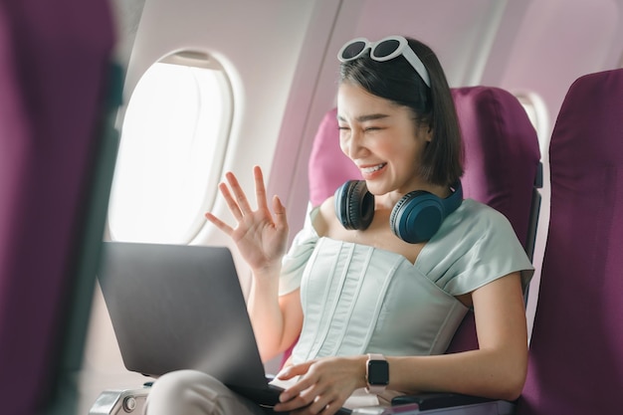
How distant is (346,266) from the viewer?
206 centimetres

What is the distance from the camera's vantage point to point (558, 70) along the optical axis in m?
3.72

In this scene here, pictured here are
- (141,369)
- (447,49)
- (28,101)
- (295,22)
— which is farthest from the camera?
(447,49)

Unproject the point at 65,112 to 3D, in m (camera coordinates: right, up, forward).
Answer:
(-0.13, 0.05, 0.43)

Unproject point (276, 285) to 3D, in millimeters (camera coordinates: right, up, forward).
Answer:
(-93, -205, 2209)

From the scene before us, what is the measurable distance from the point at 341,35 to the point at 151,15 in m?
0.75

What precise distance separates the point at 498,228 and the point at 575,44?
6.89 ft

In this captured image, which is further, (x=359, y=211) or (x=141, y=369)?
(x=359, y=211)

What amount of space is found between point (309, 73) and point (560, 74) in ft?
4.60

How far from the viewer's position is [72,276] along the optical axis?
0.45 metres

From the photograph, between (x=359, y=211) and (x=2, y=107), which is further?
(x=359, y=211)

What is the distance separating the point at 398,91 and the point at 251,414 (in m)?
0.85

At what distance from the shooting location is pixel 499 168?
2.10 m

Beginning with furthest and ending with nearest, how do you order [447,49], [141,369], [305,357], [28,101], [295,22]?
1. [447,49]
2. [295,22]
3. [305,357]
4. [141,369]
5. [28,101]

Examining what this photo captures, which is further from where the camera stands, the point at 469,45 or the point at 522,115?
the point at 469,45

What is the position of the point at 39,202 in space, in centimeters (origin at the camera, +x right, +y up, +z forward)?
(-14, 0, 42)

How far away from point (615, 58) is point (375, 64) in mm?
2101

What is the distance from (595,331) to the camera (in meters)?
1.86

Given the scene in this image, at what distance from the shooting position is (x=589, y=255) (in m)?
1.90

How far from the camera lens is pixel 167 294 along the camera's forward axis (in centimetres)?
155

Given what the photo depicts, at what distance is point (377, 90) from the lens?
2.02 m

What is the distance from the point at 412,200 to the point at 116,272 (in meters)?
0.70

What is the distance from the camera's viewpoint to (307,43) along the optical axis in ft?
9.31
